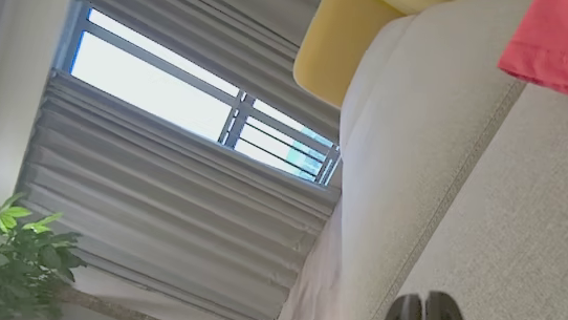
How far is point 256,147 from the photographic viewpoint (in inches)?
159.60

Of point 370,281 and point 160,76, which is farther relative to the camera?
point 160,76

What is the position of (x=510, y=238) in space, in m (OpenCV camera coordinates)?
(0.128, 0.042, 0.277)

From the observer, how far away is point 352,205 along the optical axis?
3.193 feet

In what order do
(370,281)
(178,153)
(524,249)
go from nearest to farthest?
1. (524,249)
2. (370,281)
3. (178,153)

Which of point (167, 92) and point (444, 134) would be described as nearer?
point (444, 134)

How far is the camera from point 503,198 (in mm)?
316

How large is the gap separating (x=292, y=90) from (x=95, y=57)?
4.377 ft

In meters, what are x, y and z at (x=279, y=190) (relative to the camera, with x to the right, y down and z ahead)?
(-0.033, 0.225, 3.971)

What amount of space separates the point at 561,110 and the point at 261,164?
3.668 metres

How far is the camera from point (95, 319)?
146.19 inches

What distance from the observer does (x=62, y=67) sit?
4019 mm

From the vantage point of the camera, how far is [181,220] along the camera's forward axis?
4.128 meters

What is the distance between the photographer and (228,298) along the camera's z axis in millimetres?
4210

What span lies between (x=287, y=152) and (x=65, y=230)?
1.523 meters

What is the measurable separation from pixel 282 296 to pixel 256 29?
1951mm

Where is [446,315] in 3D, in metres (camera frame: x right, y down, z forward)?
(0.029, 0.028, 0.089)

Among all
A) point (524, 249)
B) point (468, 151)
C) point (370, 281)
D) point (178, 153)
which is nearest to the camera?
point (524, 249)

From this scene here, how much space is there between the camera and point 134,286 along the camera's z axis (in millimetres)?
4201

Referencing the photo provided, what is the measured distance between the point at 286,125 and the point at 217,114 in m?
0.483

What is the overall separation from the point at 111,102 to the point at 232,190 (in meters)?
0.957

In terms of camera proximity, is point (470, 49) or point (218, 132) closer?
point (470, 49)

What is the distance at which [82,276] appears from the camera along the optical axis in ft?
13.258
